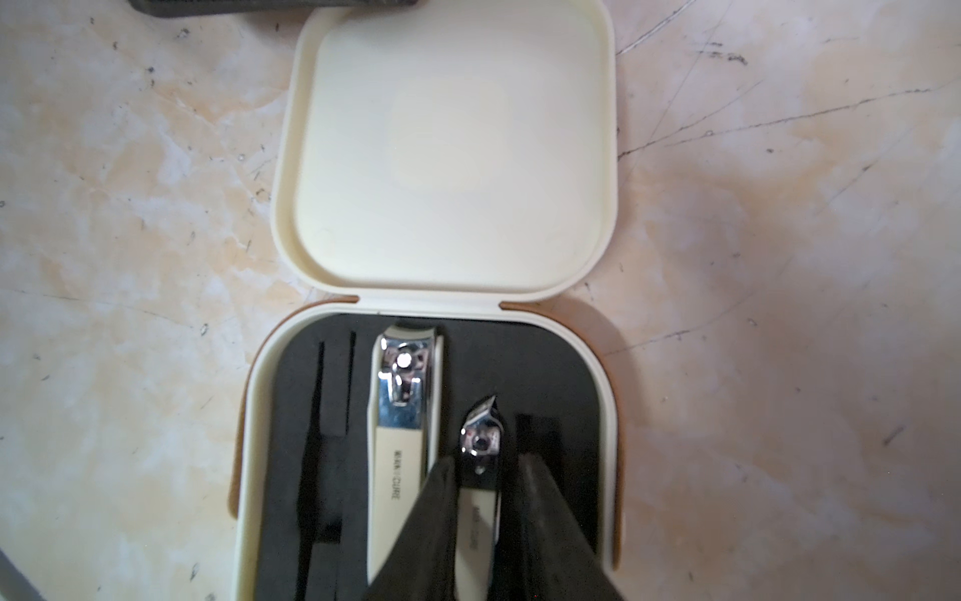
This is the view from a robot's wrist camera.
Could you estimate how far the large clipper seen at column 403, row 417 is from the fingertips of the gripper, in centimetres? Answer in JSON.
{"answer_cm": 3.1}
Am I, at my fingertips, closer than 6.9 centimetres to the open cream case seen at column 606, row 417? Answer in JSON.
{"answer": true}
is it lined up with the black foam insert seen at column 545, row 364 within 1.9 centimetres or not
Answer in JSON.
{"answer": false}
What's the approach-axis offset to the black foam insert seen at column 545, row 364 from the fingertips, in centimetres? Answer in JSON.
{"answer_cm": 2.5}
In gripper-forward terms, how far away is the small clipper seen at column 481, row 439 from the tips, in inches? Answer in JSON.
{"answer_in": 0.5}
